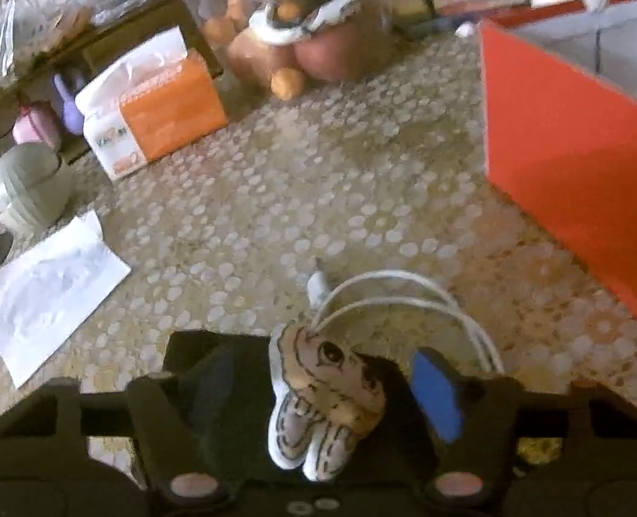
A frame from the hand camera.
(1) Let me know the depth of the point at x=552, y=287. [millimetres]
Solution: Approx. 205 millimetres
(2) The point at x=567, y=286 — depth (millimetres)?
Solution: Approx. 202 millimetres
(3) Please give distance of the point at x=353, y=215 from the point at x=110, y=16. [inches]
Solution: Approx. 55.7 inches
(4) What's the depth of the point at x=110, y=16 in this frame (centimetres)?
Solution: Approx. 122.1 centimetres
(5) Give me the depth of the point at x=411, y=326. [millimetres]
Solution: Approx. 215 millimetres
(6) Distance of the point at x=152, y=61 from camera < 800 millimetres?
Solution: Yes
